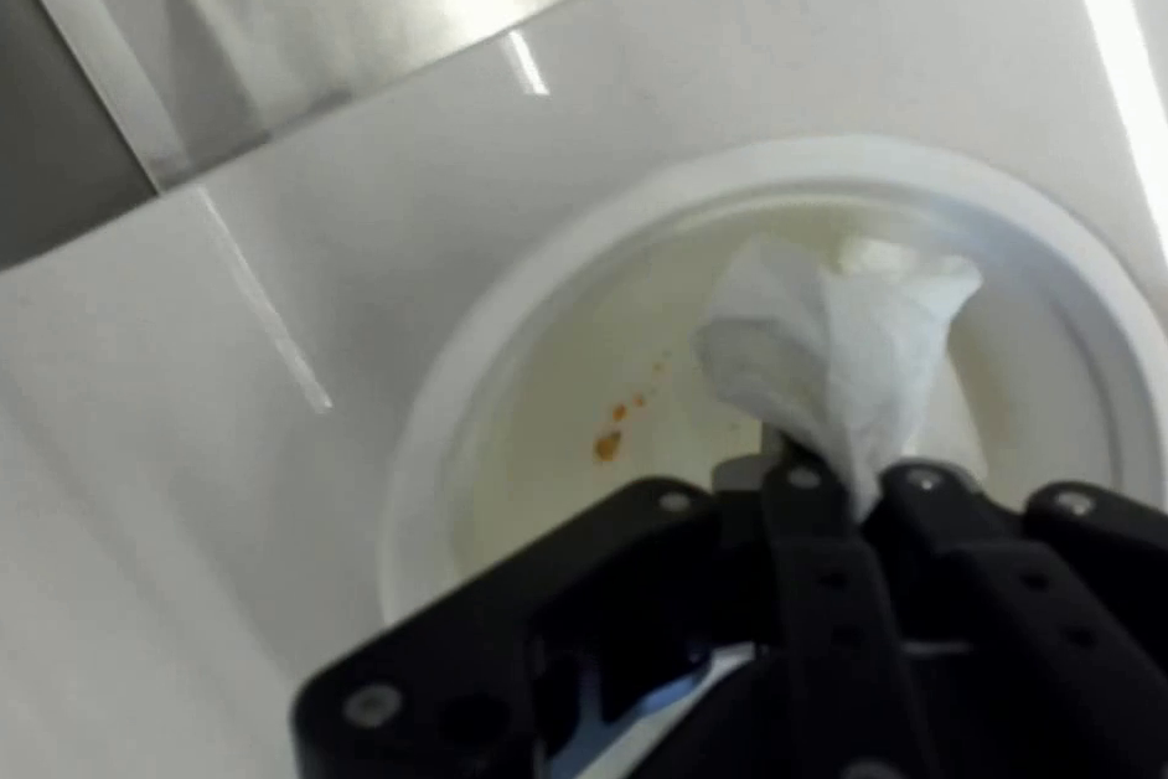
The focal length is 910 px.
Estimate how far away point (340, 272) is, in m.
0.20
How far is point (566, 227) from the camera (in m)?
0.20
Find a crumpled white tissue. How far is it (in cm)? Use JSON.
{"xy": [832, 340], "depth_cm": 14.1}
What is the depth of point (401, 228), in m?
0.20
